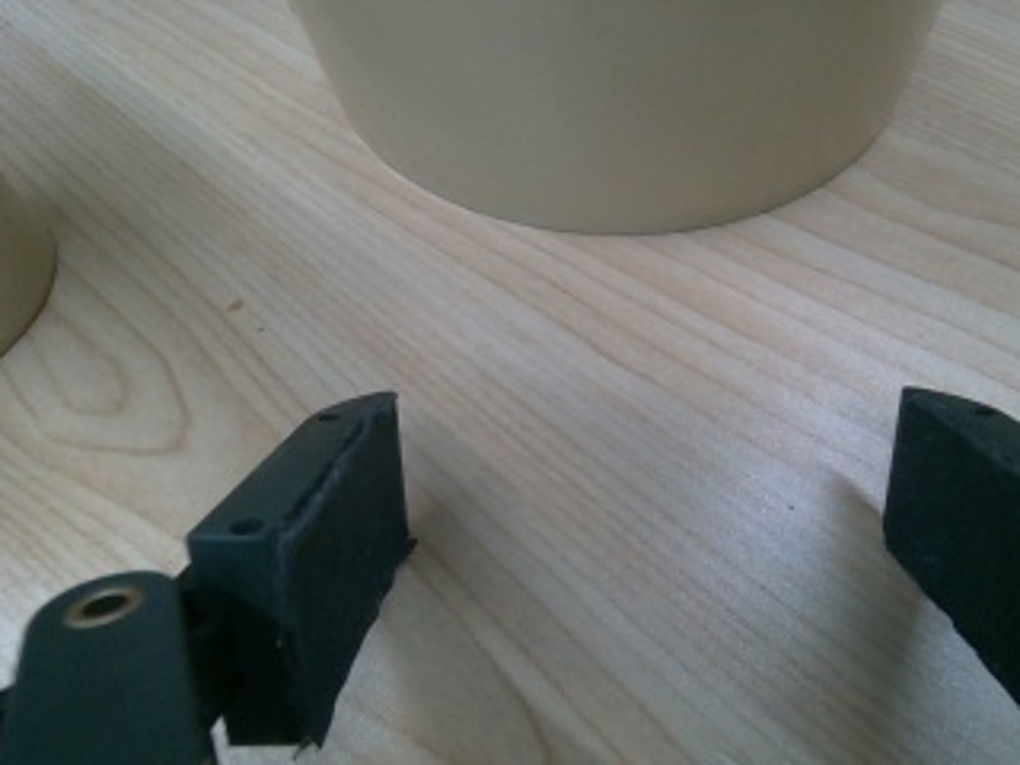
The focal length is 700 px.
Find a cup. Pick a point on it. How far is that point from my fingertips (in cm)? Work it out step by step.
Where the fingertips would meet: pixel (643, 422), depth: about 11.2 cm
Cup: pixel (581, 116), depth: about 10.9 cm
Ahead = object depth - fingertip depth = 10.9 - 11.2 = -0.3 cm
Right of the fingertips: about -1.0 cm
Down from the fingertips: about -4.9 cm
Total distance = sqrt(ahead^2 + right^2 + down^2) = sqrt((-0.3)^2 + (-1.0)^2 + (-4.9)^2) = 5.0 cm
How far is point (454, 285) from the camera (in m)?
0.126
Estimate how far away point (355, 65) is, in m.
0.123
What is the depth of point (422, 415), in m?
0.113
